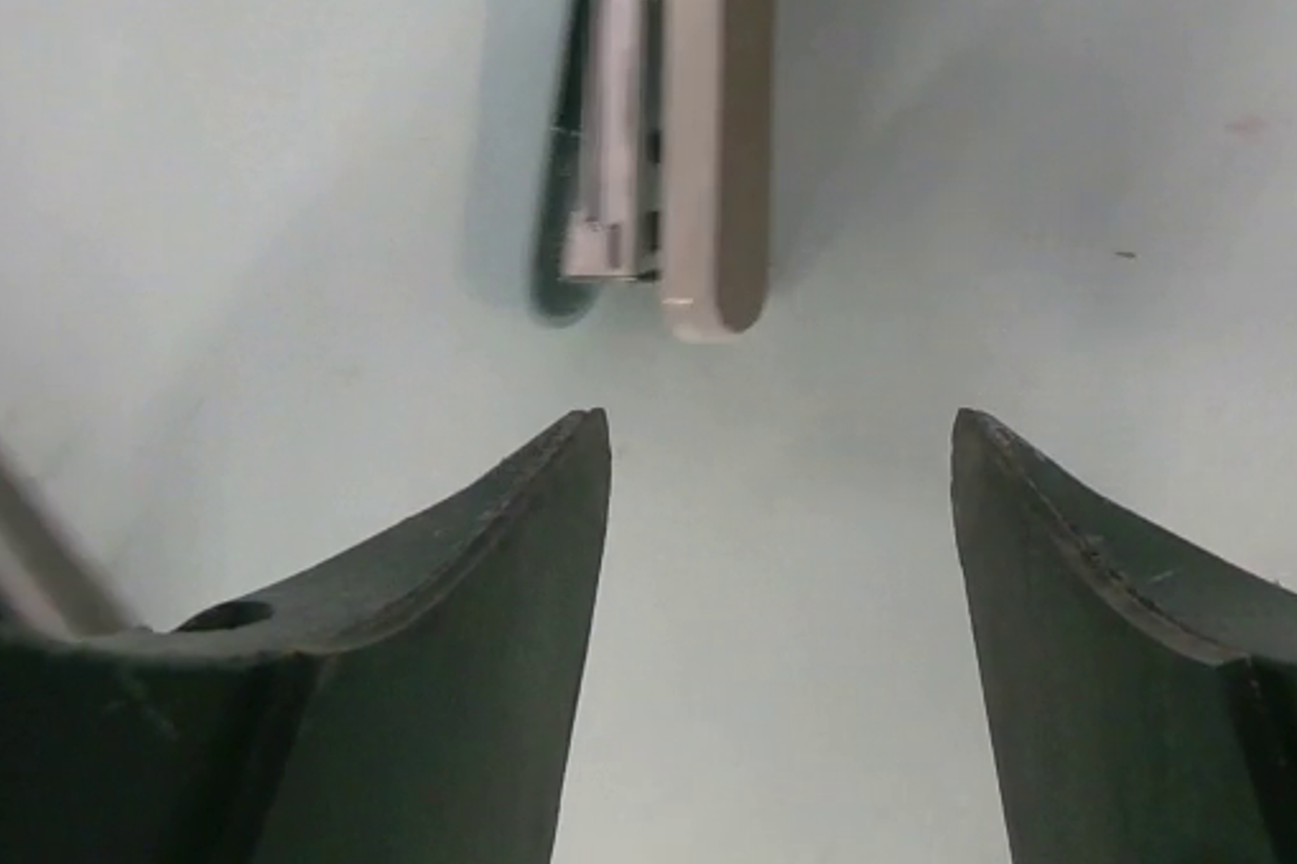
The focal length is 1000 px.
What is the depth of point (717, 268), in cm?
16.3
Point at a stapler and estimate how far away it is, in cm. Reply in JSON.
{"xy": [635, 34], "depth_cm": 16.5}
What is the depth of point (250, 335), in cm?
21.9
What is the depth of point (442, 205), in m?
0.201
